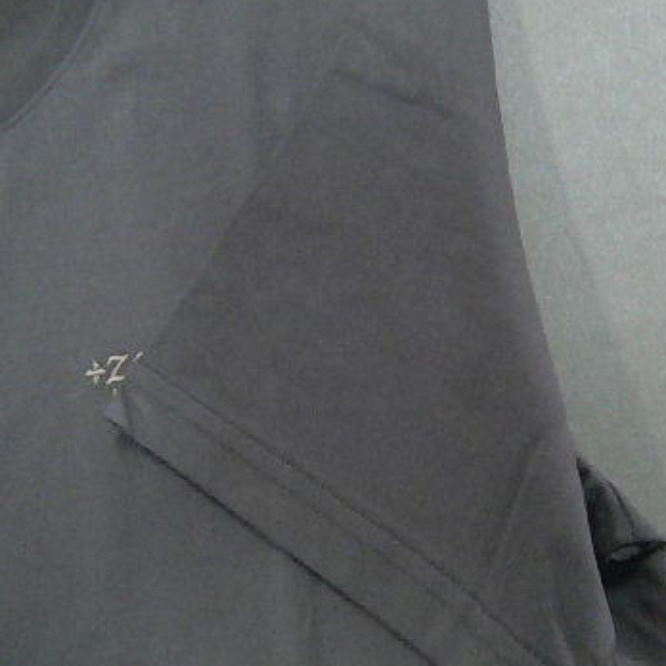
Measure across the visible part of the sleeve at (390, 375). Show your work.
Actual size ≈ 14.0 cm
Opposite edges: (122, 429), (547, 345)
Size in the image = √((547 − 122)² + (429 − 345)²) = 433 px
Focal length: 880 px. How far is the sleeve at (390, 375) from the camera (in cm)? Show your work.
Depth = focal length × actual size / size in the image = 880 × 14.0 / 433 = 28.5 cm
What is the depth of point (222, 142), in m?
0.30
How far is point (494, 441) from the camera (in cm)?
25.1
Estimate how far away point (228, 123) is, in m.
0.30
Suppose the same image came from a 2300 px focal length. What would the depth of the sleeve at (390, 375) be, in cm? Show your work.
Depth = focal length × actual size / size in the image = 2300 × 14.0 / 433 = 74.4 cm
